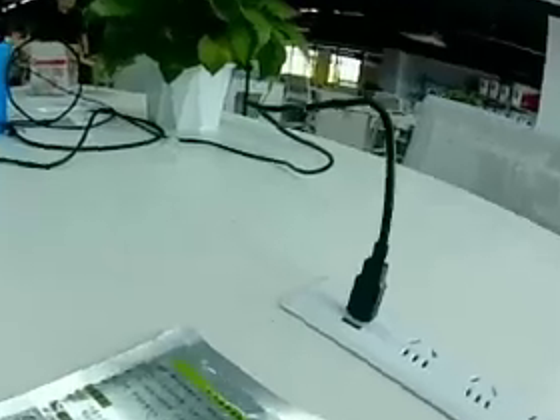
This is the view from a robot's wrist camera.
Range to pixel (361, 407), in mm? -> 169 mm
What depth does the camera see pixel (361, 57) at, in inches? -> 215.6 in
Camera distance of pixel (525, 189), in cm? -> 71.7 cm
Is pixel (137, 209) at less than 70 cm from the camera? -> yes
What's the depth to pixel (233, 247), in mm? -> 293 mm
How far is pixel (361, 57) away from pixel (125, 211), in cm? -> 571.0 cm
